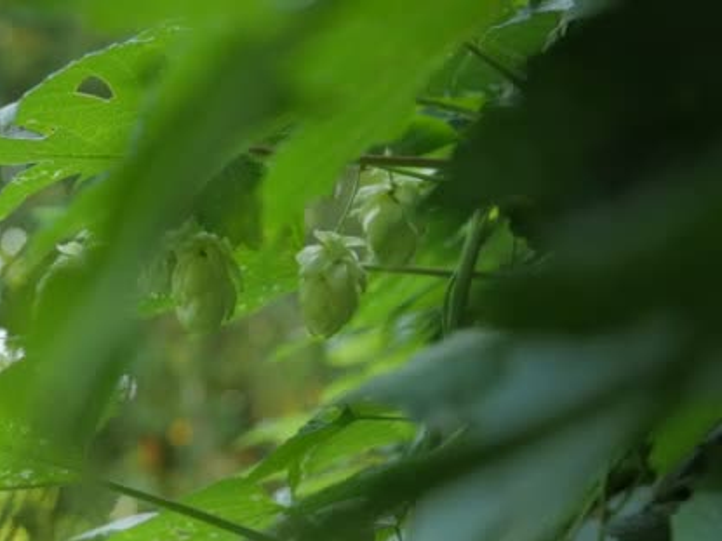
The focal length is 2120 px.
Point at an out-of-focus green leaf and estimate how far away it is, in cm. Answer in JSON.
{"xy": [500, 446], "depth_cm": 47.9}
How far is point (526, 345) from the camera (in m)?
0.48
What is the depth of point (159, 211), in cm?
45.0
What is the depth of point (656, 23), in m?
0.50
